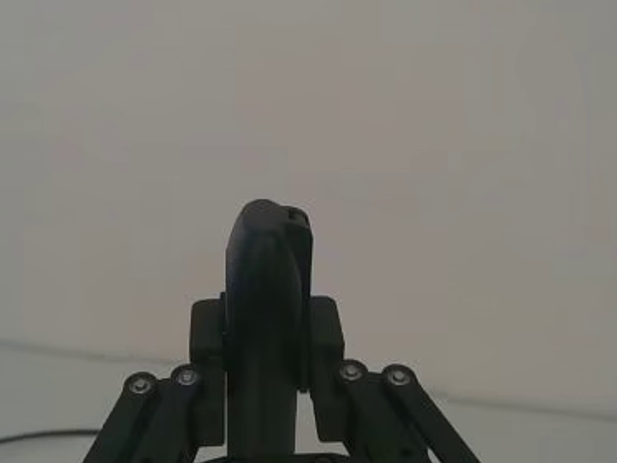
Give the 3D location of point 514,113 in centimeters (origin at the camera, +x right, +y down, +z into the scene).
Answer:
(15.1, -8.7, 49.4)

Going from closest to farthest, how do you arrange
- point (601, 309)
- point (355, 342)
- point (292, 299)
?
point (292, 299), point (601, 309), point (355, 342)

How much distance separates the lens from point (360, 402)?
147 mm

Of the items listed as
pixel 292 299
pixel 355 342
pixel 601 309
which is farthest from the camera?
pixel 355 342

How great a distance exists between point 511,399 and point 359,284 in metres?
0.160

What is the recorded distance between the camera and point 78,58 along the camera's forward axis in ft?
1.874

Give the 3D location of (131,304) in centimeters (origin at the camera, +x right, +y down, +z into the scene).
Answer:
(-18.2, 7.5, 65.9)

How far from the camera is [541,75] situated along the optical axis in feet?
1.578

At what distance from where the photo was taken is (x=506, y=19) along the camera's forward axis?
0.475 m

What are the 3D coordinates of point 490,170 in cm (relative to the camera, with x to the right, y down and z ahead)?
(13.7, -4.8, 51.3)

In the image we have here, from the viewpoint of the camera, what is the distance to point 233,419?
0.162 m

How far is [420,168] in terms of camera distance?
52.6 cm

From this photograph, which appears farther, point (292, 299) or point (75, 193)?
point (75, 193)

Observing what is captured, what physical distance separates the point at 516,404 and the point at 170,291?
0.329 m

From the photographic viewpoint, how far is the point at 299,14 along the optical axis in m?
0.509

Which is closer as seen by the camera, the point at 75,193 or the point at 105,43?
the point at 105,43

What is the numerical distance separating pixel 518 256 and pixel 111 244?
37.4cm

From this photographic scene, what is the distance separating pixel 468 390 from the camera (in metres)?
0.587

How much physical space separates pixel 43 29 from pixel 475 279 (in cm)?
44.0

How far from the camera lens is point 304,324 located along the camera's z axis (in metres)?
0.162

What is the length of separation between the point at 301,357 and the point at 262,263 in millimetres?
27

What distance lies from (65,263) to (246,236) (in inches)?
22.16
